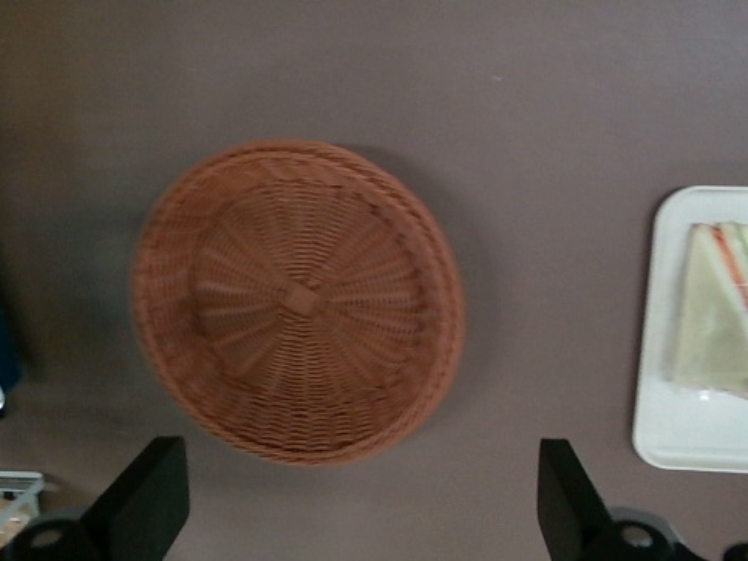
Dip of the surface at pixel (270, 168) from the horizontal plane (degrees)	57°
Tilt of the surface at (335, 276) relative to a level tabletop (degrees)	3°
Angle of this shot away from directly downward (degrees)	19°
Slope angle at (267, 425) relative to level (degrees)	45°
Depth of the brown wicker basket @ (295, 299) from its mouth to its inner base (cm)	4.7 centimeters
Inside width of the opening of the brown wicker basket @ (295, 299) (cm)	27.1 centimeters
